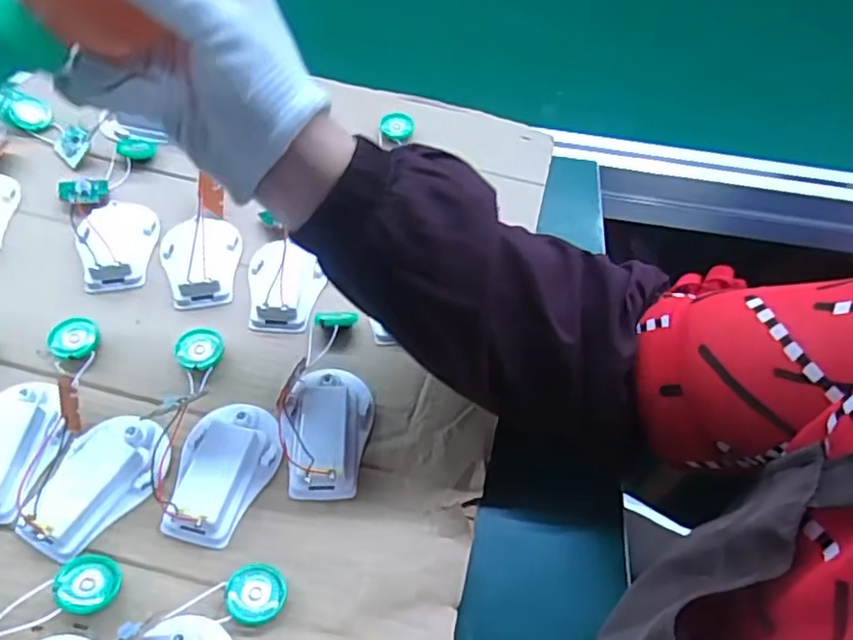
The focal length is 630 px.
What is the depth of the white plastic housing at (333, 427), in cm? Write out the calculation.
Opposite edges: (338, 369), (306, 501)
Physical size: about 7.9 cm
Apparent size = sqrt((338 - 306)^2 + (501 - 369)^2) = 136 px
Depth = focal length * physical size / apparent size = 630 * 7.9 / 136 = 36.6 cm
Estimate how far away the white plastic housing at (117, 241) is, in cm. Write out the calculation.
Opposite edges: (117, 200), (117, 290)
Physical size: about 6.3 cm
Apparent size = 290 - 200 = 90 px
Depth = focal length * physical size / apparent size = 630 * 6.3 / 90 = 44.1 cm
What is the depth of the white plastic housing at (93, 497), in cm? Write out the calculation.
Opposite edges: (23, 540), (162, 427)
Physical size: about 9.5 cm
Apparent size = sqrt((162 - 23)^2 + (540 - 427)^2) = 179 px
Depth = focal length * physical size / apparent size = 630 * 9.5 / 179 = 33.4 cm
